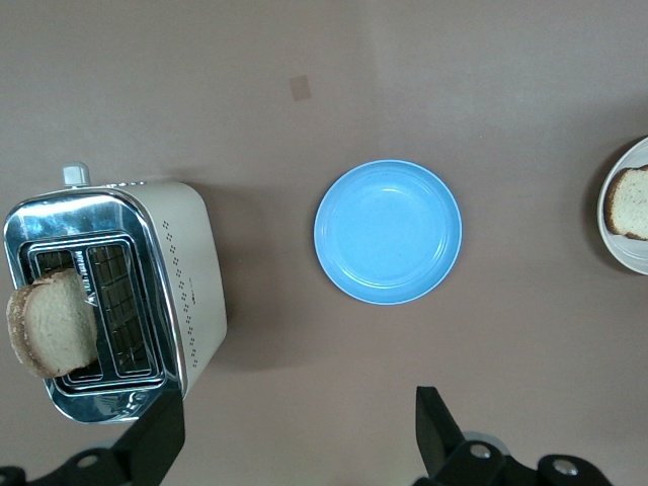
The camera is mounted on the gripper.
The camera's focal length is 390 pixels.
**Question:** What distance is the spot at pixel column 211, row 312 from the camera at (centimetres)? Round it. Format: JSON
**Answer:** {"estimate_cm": 50}

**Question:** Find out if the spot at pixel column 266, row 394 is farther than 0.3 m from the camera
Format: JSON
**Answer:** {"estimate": true}

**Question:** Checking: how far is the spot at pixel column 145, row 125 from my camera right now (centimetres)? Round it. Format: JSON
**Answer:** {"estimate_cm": 53}

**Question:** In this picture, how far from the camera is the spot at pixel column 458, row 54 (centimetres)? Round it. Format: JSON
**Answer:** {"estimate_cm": 50}

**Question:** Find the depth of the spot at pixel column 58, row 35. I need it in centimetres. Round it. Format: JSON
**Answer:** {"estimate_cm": 51}

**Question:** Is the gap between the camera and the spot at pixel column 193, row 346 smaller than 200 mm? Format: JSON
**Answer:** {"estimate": false}

